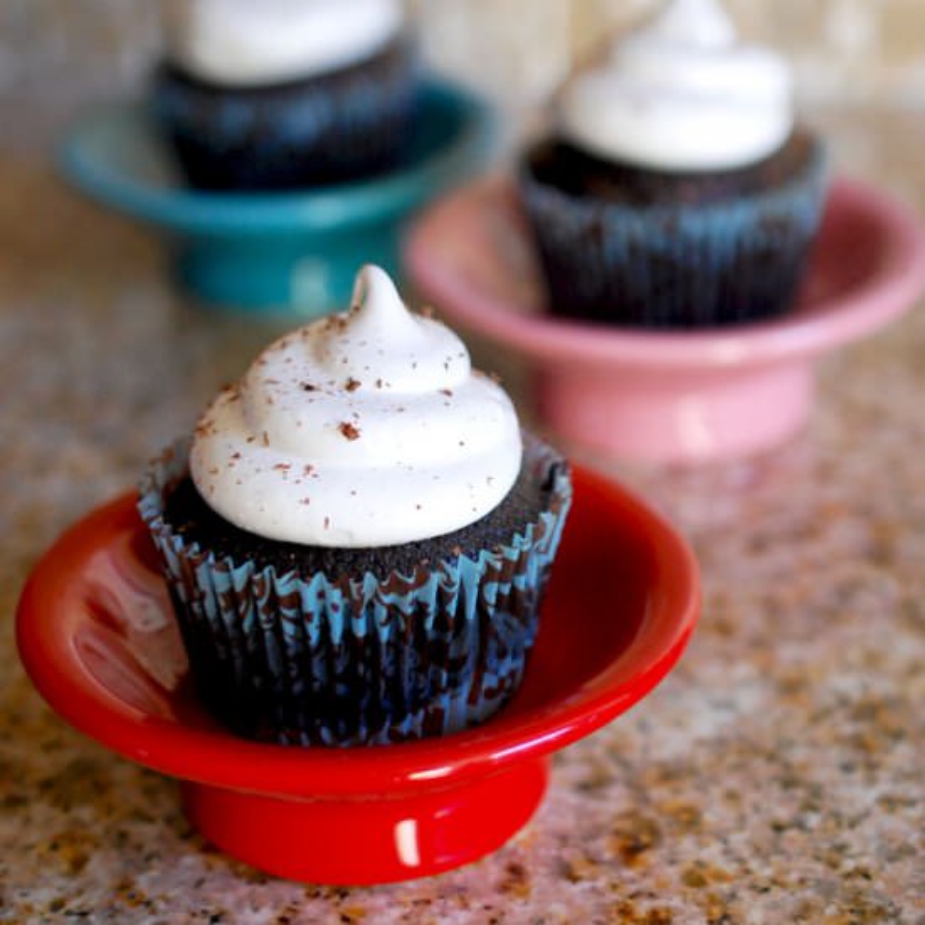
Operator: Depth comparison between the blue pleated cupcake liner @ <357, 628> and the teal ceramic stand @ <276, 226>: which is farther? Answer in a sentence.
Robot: I think the teal ceramic stand.
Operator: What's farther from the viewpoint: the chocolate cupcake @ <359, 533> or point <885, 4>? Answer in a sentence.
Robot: That's point <885, 4>.
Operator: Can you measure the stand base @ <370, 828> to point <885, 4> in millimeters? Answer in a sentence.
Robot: It's about 460 millimetres.
